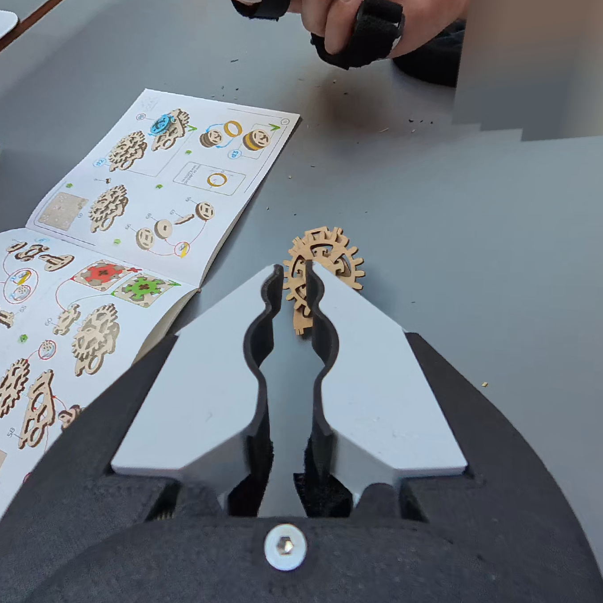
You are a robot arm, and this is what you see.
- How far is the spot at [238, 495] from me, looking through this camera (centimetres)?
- 15.7 cm
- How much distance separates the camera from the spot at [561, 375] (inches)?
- 6.5 in
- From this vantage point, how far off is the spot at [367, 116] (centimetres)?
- 25.7 cm
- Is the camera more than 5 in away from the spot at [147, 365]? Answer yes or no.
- no
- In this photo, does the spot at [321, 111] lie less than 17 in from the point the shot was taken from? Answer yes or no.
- yes
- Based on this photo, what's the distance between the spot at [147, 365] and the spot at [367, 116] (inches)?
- 9.5 in
